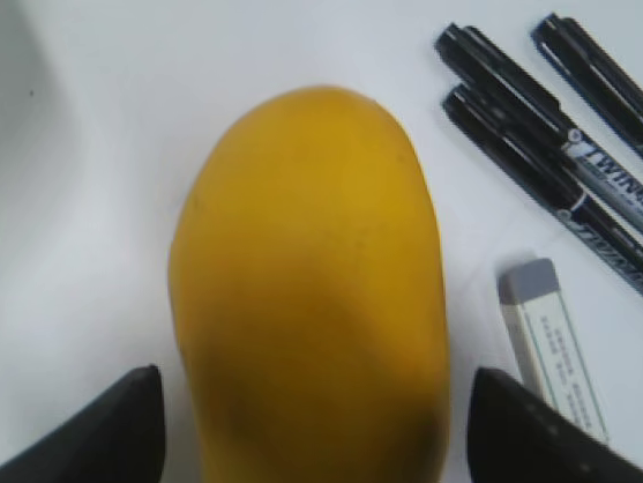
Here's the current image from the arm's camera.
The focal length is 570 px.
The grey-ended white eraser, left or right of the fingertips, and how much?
Lining my fingers up with the grey-ended white eraser takes a sideways move of 0.065 m right.
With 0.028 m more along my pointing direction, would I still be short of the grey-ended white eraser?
Yes.
